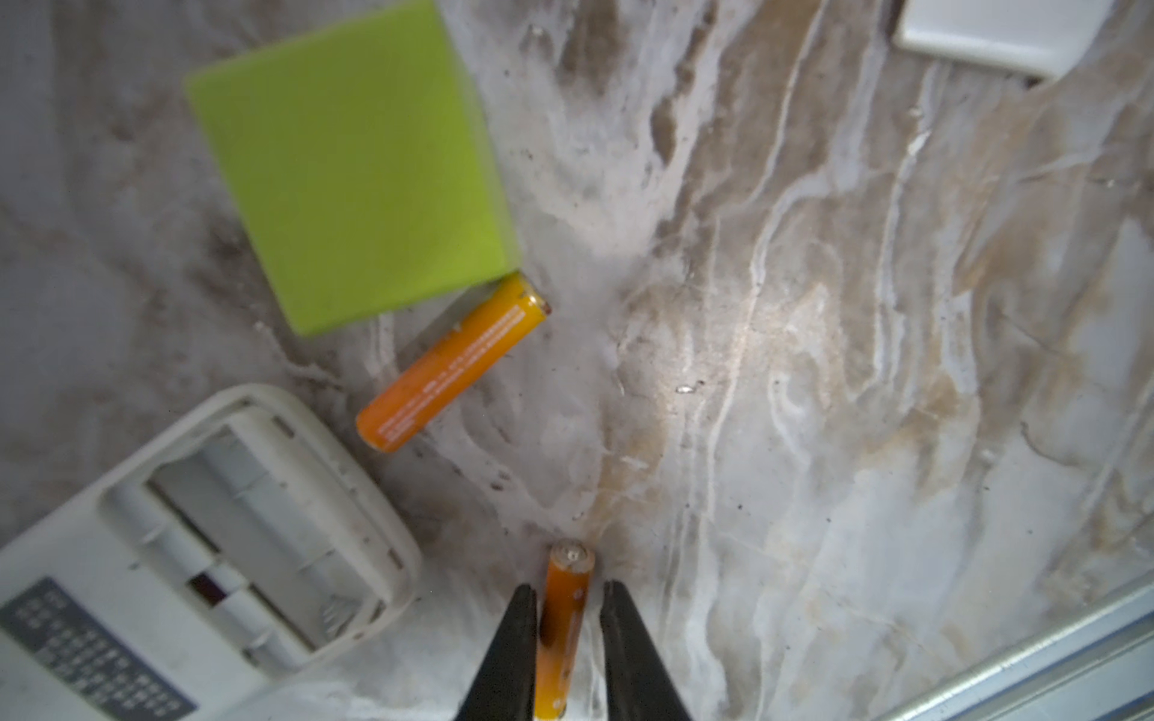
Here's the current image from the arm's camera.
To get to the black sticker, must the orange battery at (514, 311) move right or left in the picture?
Left
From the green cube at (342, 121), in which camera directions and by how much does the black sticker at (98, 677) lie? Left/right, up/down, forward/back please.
6.8 centimetres left, 8.4 centimetres down, 3.4 centimetres forward
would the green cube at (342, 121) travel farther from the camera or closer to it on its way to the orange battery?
Farther
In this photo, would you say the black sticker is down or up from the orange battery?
Down
